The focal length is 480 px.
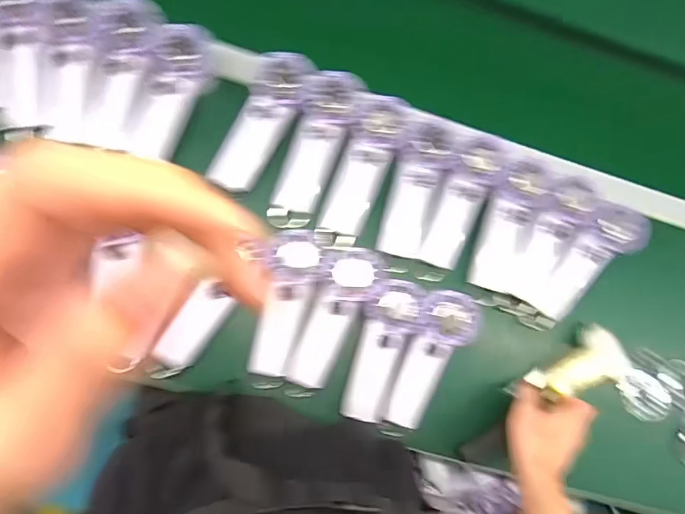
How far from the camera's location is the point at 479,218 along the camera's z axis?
62.5cm

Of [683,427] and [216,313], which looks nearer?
[216,313]

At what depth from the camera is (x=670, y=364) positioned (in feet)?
2.252

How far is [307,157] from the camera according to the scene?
1.983ft

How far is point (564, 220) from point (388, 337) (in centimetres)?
28.1

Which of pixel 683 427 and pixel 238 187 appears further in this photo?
pixel 683 427

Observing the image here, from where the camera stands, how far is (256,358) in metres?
0.582

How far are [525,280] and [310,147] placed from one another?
33.4cm

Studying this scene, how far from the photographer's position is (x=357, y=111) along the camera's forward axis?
22.82 inches

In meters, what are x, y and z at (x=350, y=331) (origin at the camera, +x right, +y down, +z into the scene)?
(0.009, 0.091, 0.582)

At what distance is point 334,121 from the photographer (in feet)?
1.939

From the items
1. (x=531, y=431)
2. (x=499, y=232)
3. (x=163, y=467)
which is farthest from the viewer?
(x=499, y=232)

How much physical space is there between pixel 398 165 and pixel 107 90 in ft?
1.217

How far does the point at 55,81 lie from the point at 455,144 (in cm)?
49.6

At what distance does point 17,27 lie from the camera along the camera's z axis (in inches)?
22.13

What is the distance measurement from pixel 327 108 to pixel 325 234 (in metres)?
0.155

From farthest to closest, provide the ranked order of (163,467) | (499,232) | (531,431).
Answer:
(499,232) > (531,431) > (163,467)

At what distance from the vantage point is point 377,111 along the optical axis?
1.904ft

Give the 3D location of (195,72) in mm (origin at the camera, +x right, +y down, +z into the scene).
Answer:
(-179, -224, 578)

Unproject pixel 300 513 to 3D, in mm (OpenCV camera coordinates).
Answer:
(-30, 184, 341)

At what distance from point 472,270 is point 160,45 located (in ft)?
1.564

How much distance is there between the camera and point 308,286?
571 millimetres

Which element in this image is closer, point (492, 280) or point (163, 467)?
point (163, 467)
